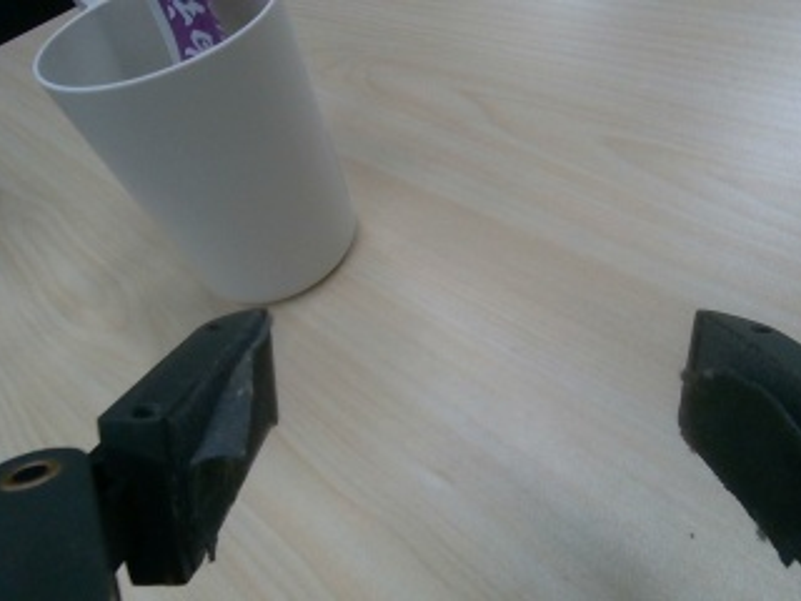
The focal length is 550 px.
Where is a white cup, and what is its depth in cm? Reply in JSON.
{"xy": [201, 128], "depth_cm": 15.4}
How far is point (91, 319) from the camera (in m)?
0.24
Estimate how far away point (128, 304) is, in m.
0.24
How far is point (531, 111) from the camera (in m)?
0.26
